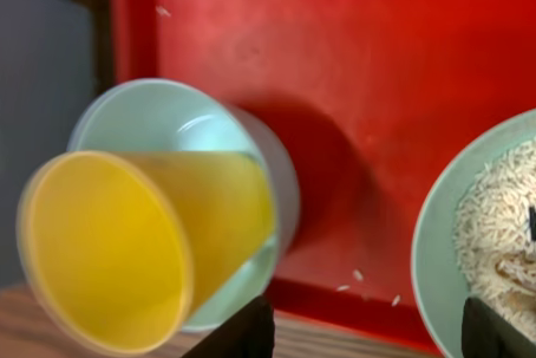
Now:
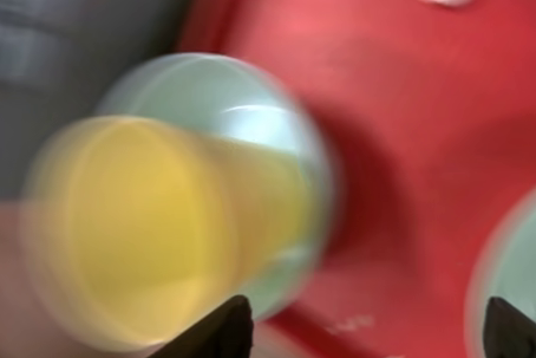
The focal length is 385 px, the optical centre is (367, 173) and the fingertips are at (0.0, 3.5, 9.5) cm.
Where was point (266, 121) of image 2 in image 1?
[217, 127]
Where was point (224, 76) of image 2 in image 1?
[164, 96]
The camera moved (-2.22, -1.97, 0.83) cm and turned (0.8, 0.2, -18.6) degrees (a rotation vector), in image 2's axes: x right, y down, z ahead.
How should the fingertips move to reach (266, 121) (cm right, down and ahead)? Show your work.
In image 1: (217, 127)
Lens distortion: small
Corrected for the turn = (217, 127) rotated by (-0.8, -0.2, 18.6) degrees = (237, 87)
Disparity in y = 87 - 121 = -34 px
Pixels from centre = 87 - 173 = -86 px
Depth = (focal length * move down - pixels from centre * move ahead) / disparity = (385 * (-1.97) - (-86) * 0.83) / (-34) = (-758.45 - (-71.38)) / (-34) = -687.07 / (-34) = 20.2 cm
Right of the camera = (x - centre x) * depth / focal length = (266 - 367) * 20.2 / 385 = -5.3 cm
Down from the camera = (y - centre y) * depth / focal length = (121 - 173) * 20.2 / 385 = -2.7 cm
From the fingertips = (right, down, depth) - fingertips = (-5.3, -2.7, 20.2) - (0.0, 3.5, 9.5) = (-5.3, -6.2, 10.7) cm
Would closing now pinch that exact spot? no
